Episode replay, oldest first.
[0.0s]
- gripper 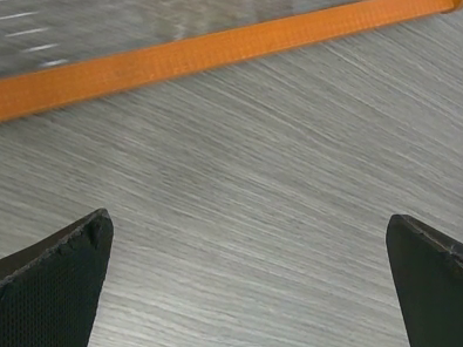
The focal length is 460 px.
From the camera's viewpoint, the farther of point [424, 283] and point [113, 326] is point [113, 326].
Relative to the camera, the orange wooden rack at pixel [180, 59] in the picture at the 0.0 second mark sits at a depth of 27.2 centimeters.
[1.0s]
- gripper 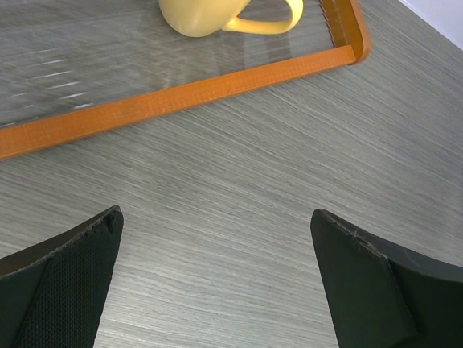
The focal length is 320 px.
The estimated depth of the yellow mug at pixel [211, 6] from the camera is 22.6 centimeters.
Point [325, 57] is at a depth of 33.6 centimeters.
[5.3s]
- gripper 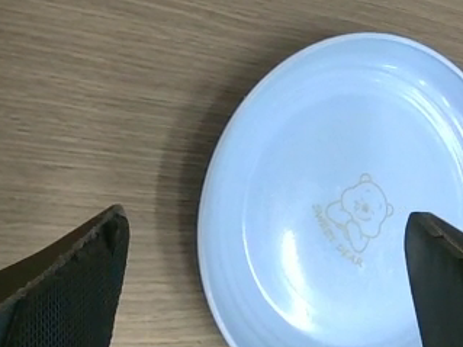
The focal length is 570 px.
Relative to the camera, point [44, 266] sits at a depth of 10.7 centimeters.
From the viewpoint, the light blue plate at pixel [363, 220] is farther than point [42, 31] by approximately 5.0 centimeters.
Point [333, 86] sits 29.8 centimeters from the camera.
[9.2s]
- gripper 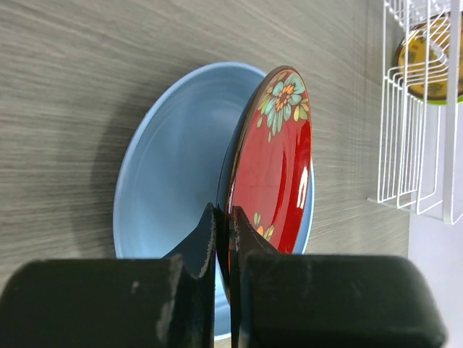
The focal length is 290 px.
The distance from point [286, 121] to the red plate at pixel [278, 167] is 3.4 centimeters.
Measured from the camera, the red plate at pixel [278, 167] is 21.2 centimeters away.
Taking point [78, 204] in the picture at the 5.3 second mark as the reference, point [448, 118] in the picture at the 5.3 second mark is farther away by 5.6 centimeters.
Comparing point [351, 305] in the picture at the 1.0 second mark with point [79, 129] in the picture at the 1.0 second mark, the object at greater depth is point [79, 129] in the picture at the 1.0 second mark.
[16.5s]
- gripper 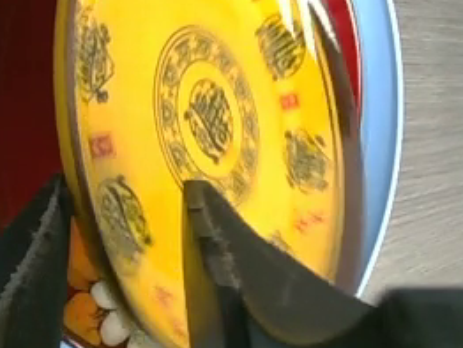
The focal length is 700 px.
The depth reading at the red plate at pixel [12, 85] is 15.2 centimeters.
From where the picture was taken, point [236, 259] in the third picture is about 28.0 centimeters away.
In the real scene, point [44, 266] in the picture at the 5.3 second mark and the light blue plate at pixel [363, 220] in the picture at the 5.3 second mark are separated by 23.1 centimeters, point to point.
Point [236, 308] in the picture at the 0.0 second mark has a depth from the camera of 29.8 centimeters.
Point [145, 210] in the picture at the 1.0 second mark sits 27.5 centimeters from the camera.
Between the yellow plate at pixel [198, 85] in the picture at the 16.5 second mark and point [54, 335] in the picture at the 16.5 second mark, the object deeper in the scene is the yellow plate at pixel [198, 85] in the picture at the 16.5 second mark.
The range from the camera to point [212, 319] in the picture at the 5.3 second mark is 28.6 centimeters.
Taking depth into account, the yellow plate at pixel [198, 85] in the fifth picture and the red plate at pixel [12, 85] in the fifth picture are 6.3 centimeters apart.
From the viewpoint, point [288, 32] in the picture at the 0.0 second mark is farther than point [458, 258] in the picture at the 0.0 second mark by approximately 19.3 centimeters.
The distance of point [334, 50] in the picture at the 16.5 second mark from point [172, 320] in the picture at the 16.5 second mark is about 11.3 centimeters.
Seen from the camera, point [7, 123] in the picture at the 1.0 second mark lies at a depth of 23.5 centimeters.
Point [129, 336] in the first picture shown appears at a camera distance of 27.7 centimeters.
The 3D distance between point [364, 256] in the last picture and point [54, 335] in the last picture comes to 17.6 centimeters.
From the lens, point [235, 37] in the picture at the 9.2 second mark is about 23.5 centimeters away.
